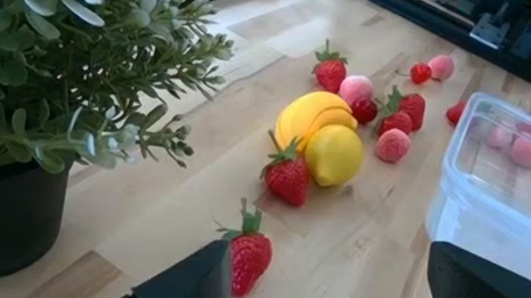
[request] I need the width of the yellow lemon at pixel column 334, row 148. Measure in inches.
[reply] 1.7
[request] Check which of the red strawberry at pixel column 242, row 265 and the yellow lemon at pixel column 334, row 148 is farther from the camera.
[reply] yellow lemon
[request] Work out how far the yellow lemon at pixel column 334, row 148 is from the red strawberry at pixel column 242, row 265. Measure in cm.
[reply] 12.3
